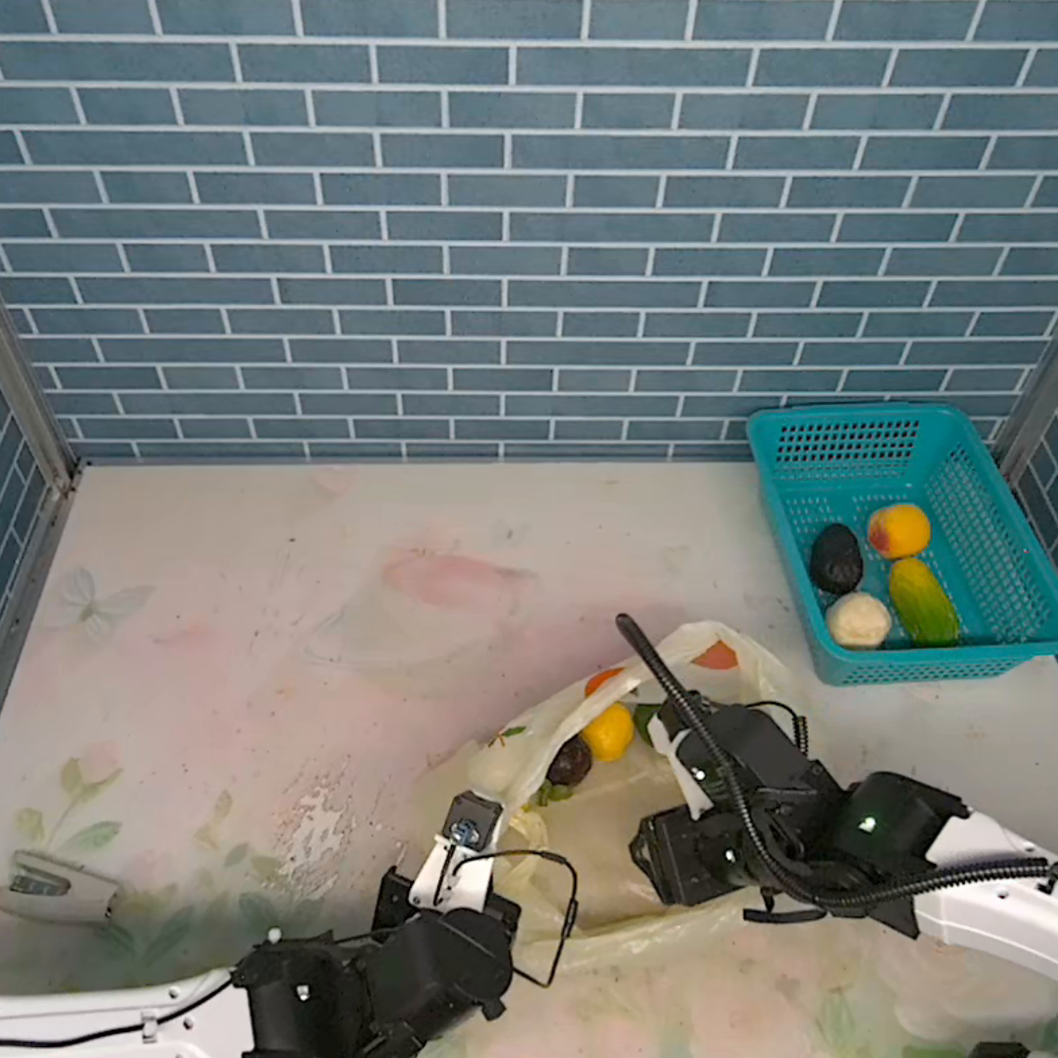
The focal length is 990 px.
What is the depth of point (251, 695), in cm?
103.7
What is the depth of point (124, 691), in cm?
103.6
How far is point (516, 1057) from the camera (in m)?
0.81
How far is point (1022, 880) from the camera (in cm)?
52.2
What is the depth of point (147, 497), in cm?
123.0
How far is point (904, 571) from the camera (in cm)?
109.4
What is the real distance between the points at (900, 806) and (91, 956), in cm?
68.1
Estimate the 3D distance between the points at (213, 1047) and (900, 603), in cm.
82.8
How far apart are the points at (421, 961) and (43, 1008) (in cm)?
19.6
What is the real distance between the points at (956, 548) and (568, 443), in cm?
47.3
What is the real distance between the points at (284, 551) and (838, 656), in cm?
61.7
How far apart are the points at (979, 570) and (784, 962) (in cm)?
50.1
